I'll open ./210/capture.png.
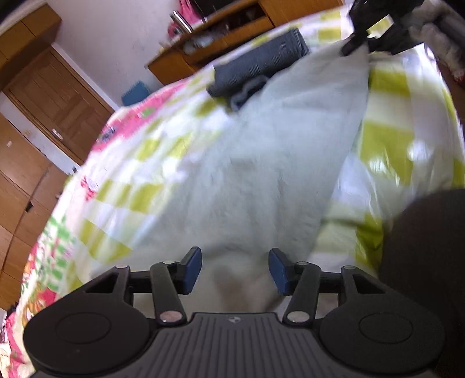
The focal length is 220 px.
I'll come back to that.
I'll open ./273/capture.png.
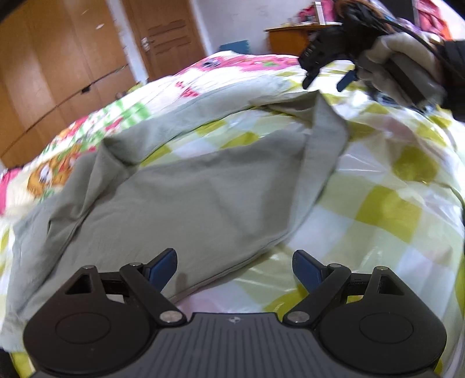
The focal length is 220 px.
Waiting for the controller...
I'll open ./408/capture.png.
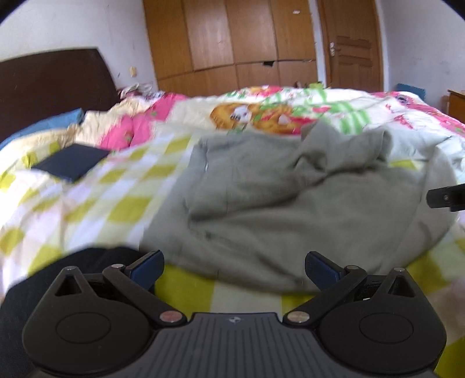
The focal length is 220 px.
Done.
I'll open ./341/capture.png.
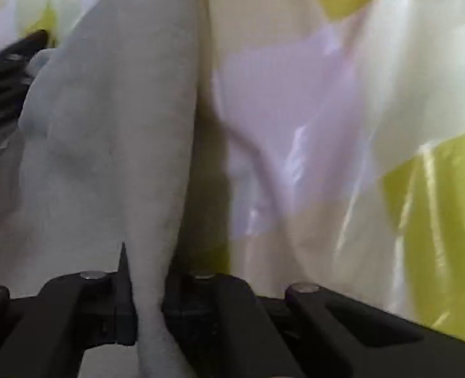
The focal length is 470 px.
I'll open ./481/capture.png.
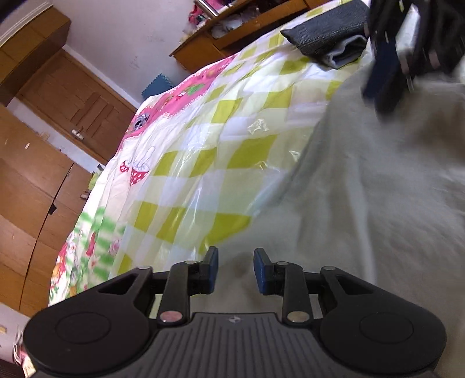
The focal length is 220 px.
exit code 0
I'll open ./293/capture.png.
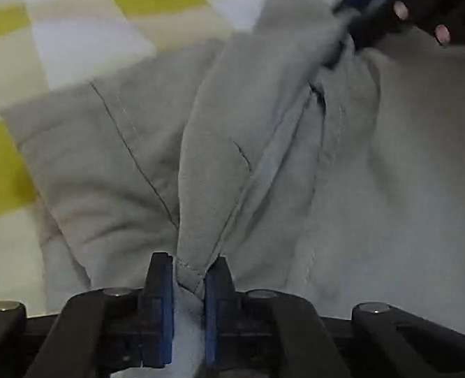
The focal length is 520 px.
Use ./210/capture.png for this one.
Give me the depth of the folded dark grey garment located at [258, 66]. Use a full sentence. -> The distance between the camera and the folded dark grey garment located at [258, 66] comes out to 12.3 inches.
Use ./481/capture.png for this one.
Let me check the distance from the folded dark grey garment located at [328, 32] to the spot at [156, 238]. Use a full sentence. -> The distance from the folded dark grey garment located at [328, 32] to the spot at [156, 238] is 17.3 inches.
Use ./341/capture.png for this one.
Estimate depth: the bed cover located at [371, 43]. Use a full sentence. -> Along the camera's viewing axis, the bed cover located at [371, 43] is 5.1 inches out.
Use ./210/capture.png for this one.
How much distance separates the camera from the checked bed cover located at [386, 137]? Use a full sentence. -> The photo places the checked bed cover located at [386, 137] at a depth of 6.2 inches.
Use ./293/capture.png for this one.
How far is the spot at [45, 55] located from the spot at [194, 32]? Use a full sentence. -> In the real scene, the spot at [45, 55] and the spot at [194, 32] are separated by 3.1 inches, point to point.
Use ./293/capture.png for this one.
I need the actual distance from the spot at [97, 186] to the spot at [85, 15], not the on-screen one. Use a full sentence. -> The straight-line distance between the spot at [97, 186] and the spot at [85, 15] is 5.7 inches.
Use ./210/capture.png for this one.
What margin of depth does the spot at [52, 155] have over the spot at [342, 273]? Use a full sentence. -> Subtracting the depth of the spot at [342, 273] from that of the spot at [52, 155] gives 70.2 inches.
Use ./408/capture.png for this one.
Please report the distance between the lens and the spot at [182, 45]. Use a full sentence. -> Looking through the camera, the spot at [182, 45] is about 66.0 inches away.
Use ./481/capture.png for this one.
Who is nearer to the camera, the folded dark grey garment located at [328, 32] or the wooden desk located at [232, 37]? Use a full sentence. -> Between the folded dark grey garment located at [328, 32] and the wooden desk located at [232, 37], the lens is nearest to the folded dark grey garment.
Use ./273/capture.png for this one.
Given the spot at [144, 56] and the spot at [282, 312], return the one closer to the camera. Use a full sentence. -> When the spot at [144, 56] and the spot at [282, 312] are compared by distance to the camera, the closer is the spot at [282, 312].
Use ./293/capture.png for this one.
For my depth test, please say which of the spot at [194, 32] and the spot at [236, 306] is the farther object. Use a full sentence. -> Of the spot at [194, 32] and the spot at [236, 306], the one farther from the camera is the spot at [194, 32].
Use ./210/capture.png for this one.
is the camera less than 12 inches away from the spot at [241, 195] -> Yes.
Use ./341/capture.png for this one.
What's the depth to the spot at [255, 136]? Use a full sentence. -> From the look of it, the spot at [255, 136] is 5.6 inches from the camera.
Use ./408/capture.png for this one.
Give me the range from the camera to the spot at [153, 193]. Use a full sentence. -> The depth at the spot at [153, 193] is 11.8 inches.
